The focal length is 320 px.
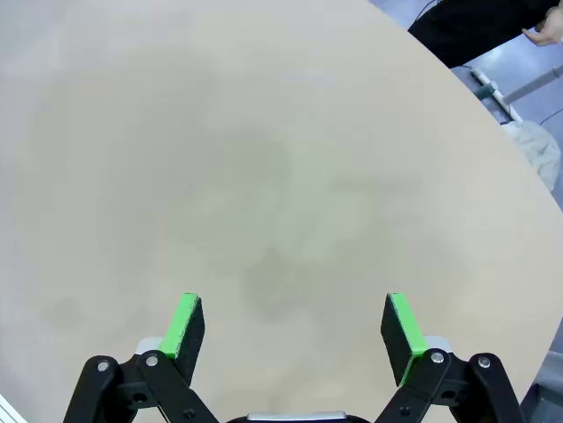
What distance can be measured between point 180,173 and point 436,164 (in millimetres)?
247

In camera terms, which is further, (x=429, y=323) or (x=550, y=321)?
(x=550, y=321)

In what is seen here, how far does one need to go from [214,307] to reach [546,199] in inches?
17.14

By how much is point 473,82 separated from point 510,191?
60.17 inches

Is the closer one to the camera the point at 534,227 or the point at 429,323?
the point at 429,323

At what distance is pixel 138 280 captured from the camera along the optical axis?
0.789 ft

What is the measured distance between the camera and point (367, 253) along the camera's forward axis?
10.87 inches

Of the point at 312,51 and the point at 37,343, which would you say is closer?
the point at 37,343

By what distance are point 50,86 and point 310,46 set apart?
10.56 inches

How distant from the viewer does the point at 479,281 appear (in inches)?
11.60

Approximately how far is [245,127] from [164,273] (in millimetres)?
141

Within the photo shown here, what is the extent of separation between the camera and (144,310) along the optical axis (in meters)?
0.238

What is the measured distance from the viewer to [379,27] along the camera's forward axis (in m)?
0.317

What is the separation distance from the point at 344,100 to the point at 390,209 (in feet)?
0.368

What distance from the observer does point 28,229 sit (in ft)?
0.745

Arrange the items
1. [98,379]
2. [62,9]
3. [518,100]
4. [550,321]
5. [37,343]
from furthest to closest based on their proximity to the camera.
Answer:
1. [518,100]
2. [550,321]
3. [62,9]
4. [37,343]
5. [98,379]

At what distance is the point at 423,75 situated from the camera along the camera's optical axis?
317 mm

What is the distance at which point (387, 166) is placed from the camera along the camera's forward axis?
29.1 cm

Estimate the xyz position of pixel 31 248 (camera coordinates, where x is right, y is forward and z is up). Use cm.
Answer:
(-22.4, 22.6, -3.1)

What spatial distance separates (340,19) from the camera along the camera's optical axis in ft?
1.014

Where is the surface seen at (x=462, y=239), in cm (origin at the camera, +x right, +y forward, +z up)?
(18.8, 29.7, -2.9)

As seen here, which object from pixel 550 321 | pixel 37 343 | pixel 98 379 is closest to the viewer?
pixel 98 379

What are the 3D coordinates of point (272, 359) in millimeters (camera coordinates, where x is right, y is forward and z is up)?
(-7, 250, -123)
